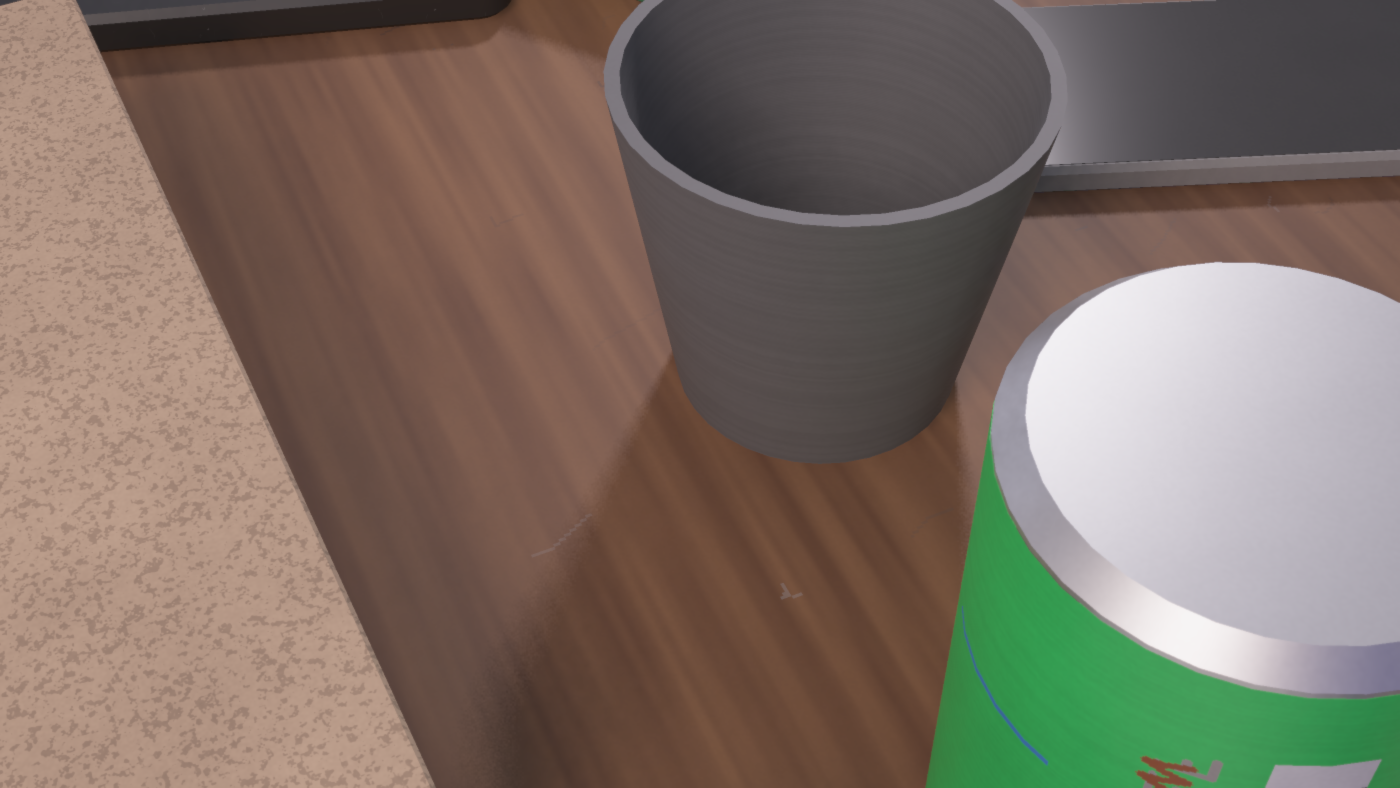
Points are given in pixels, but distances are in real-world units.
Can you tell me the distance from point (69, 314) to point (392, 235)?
0.106m

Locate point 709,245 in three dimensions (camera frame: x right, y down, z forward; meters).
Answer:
(0.002, -0.027, 0.321)

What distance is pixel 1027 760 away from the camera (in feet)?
0.804

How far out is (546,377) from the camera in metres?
0.388

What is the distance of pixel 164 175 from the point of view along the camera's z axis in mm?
435

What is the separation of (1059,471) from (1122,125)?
23.1 centimetres

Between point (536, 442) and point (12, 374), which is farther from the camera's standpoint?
point (536, 442)

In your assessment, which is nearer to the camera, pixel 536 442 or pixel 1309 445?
pixel 1309 445

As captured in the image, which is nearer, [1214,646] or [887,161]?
[1214,646]

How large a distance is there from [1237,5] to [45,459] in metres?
0.326

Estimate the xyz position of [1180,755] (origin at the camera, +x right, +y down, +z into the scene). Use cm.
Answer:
(6.0, 4.5, 22.2)

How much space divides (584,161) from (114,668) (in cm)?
20.4

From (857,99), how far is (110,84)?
0.159m

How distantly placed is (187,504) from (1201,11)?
0.303 m

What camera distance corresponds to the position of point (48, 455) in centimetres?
30.2

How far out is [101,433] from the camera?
305 millimetres

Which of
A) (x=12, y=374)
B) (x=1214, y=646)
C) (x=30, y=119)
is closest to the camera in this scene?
(x=1214, y=646)

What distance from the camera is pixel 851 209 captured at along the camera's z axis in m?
0.397

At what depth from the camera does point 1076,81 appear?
44.7cm

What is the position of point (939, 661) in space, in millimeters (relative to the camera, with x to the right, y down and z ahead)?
(46, 51, 336)

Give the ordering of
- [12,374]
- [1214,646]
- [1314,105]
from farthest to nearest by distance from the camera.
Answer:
1. [1314,105]
2. [12,374]
3. [1214,646]

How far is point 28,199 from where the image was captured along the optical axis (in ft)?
1.140

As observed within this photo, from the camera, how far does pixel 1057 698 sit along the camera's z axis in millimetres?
231
